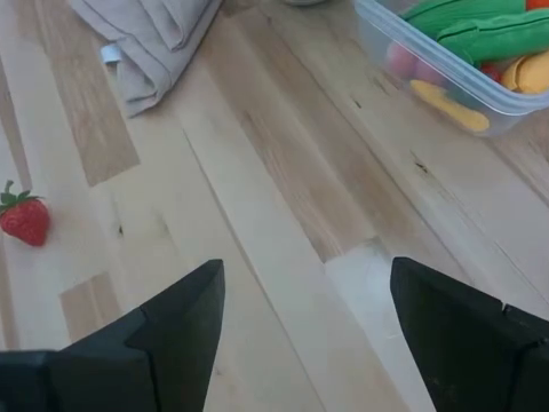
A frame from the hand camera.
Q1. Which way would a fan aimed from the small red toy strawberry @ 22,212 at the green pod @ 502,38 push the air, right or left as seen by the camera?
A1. right

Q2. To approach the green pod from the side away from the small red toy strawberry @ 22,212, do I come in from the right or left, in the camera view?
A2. right

